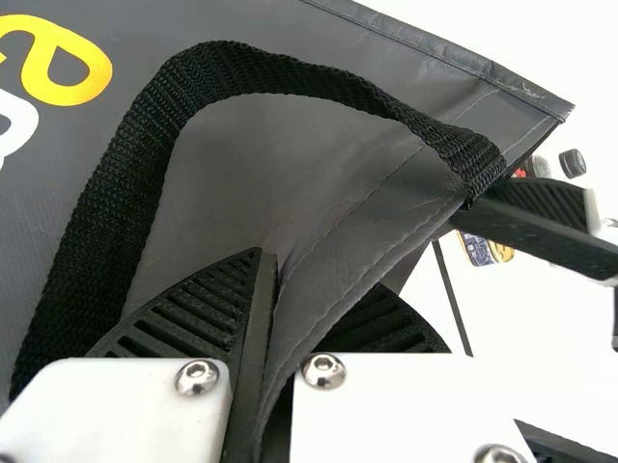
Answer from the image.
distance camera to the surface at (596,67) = 61.0 centimetres.
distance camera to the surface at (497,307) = 58.3 centimetres.
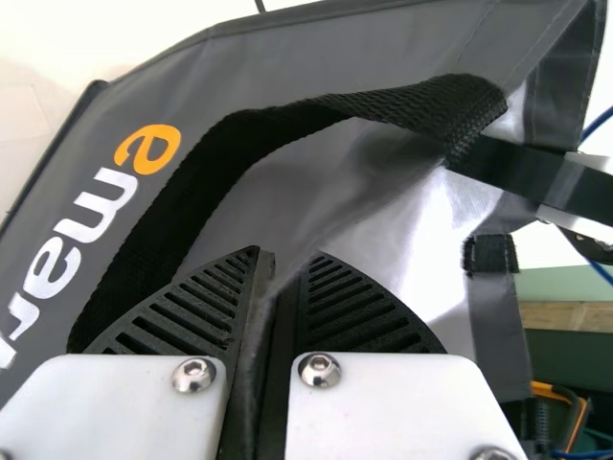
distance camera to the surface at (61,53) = 40.4 centimetres.
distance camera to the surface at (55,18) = 40.5 centimetres.
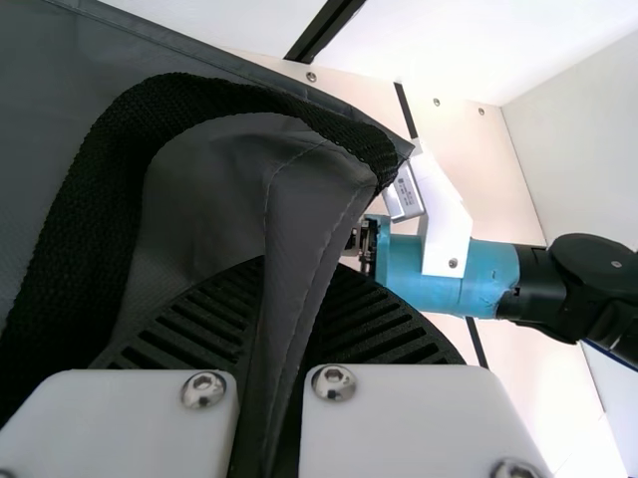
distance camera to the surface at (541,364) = 59.4 centimetres.
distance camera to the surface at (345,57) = 48.6 centimetres.
